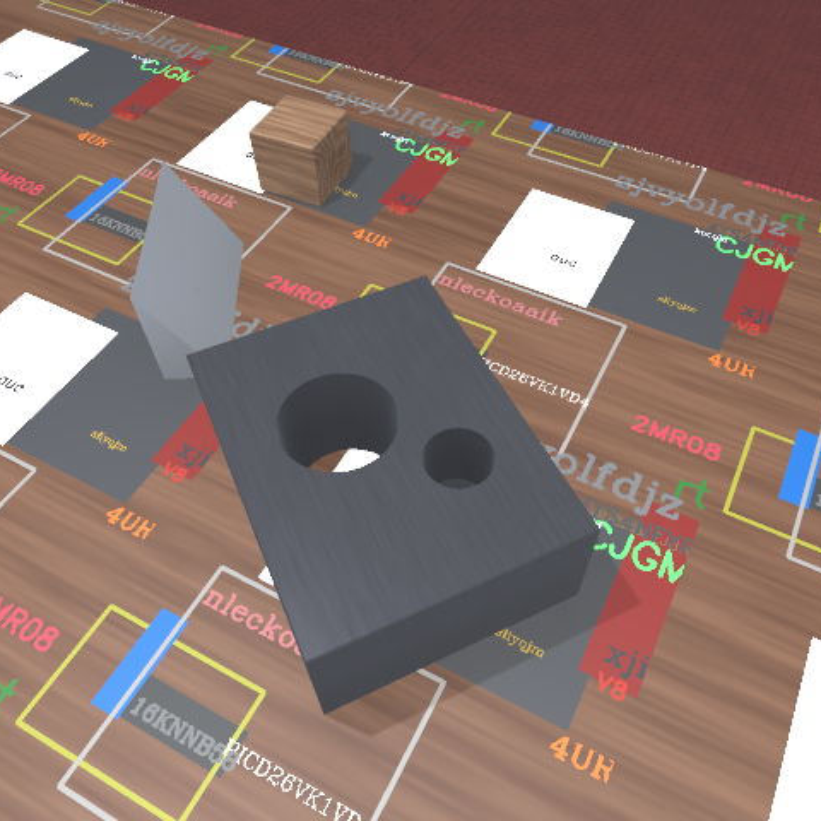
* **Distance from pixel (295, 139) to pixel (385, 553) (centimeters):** 22 centimeters
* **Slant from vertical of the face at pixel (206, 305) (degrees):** 28 degrees
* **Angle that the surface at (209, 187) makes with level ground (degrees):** 0 degrees
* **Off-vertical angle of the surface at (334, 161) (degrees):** 0 degrees
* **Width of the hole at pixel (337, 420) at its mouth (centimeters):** 4 centimeters
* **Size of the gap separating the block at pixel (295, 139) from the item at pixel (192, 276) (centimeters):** 4 centimeters
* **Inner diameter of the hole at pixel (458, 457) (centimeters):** 2 centimeters
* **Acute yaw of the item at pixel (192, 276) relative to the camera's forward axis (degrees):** 1 degree
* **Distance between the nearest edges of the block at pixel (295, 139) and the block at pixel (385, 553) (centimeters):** 11 centimeters
